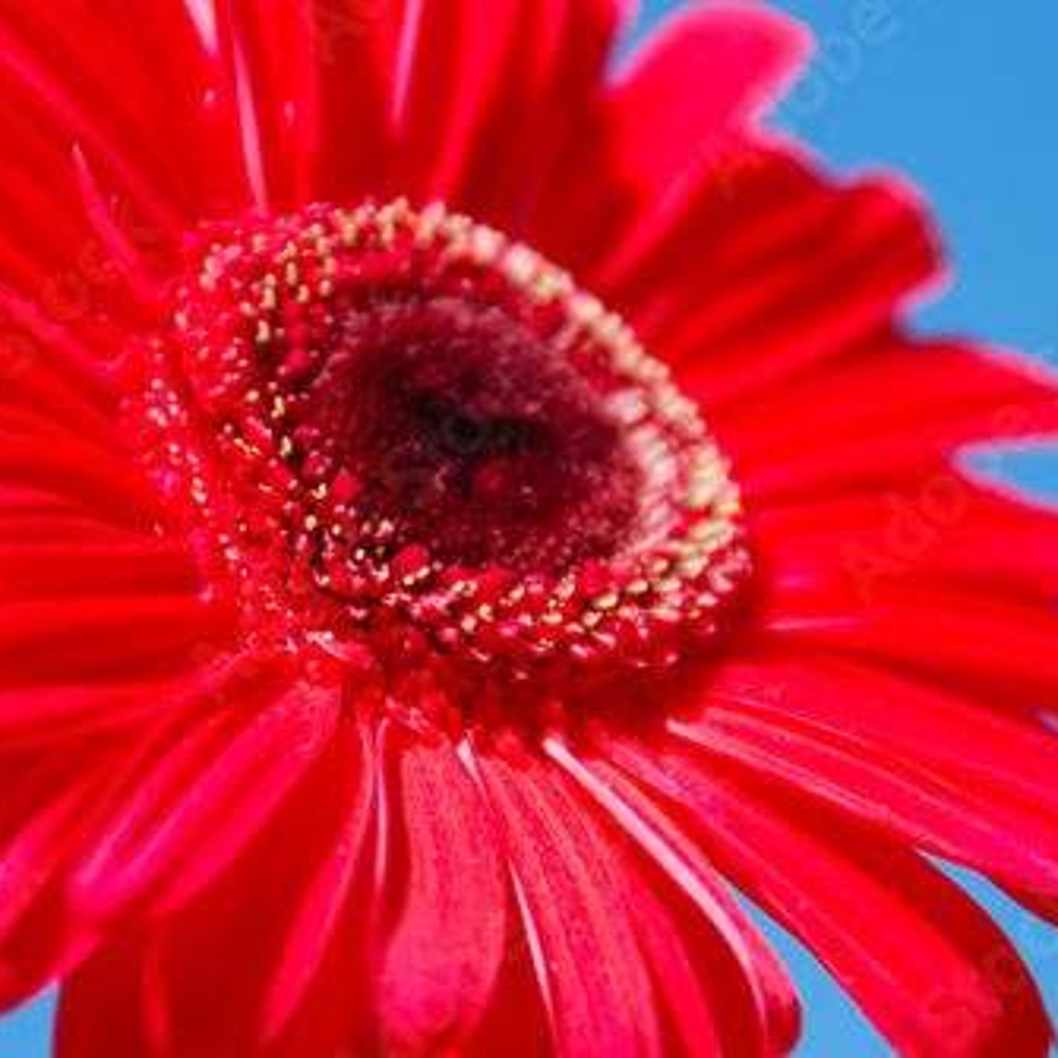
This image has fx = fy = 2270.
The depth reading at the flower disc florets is 141 millimetres.
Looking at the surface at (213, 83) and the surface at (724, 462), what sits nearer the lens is the surface at (213, 83).
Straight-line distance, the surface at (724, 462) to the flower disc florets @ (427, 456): 24 millimetres.
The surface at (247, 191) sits 139 millimetres from the camera.
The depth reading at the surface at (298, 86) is 138 millimetres.
